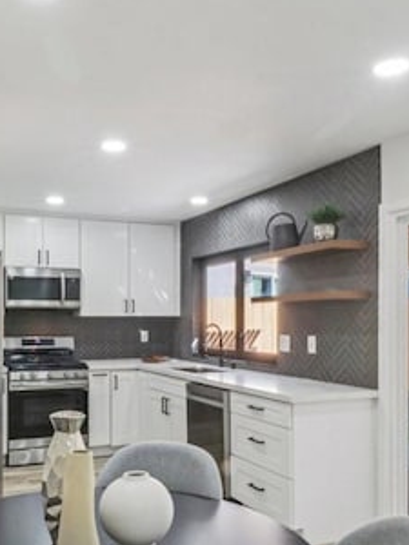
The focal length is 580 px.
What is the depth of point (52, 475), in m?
1.516
